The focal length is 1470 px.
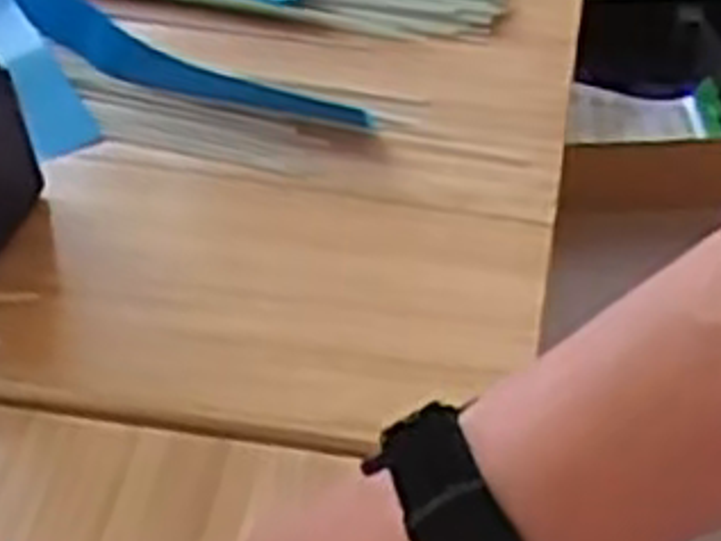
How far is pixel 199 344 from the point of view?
537mm

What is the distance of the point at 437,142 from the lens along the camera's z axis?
611 mm

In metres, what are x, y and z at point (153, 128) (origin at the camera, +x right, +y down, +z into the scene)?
(-0.088, -0.061, 0.621)

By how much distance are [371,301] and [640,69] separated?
0.89 metres

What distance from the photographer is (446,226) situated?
0.58 metres

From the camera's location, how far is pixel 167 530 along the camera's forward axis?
0.51m

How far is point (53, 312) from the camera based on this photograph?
550 mm

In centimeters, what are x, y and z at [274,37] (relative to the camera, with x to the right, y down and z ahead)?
(-3.9, -10.6, 66.2)

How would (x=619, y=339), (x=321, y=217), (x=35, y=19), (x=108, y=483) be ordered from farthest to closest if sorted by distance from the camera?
1. (x=35, y=19)
2. (x=321, y=217)
3. (x=108, y=483)
4. (x=619, y=339)

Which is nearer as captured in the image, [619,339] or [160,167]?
[619,339]

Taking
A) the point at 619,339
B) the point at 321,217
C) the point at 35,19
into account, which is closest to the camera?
the point at 619,339

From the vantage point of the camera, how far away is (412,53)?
649mm

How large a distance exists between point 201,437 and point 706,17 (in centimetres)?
98.9

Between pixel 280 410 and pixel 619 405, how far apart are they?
20.8cm

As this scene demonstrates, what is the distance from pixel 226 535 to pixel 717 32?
1000mm

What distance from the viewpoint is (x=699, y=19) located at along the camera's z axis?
1382 mm

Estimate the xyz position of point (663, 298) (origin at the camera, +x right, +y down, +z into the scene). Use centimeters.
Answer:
(6.8, 0.6, 33.8)

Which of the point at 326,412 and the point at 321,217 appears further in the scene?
the point at 321,217

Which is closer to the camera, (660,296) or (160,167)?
(660,296)

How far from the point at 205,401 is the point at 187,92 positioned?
16.1 centimetres

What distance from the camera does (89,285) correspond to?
0.56 metres

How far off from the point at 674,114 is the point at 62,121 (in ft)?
2.85

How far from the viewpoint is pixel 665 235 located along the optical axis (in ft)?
4.13
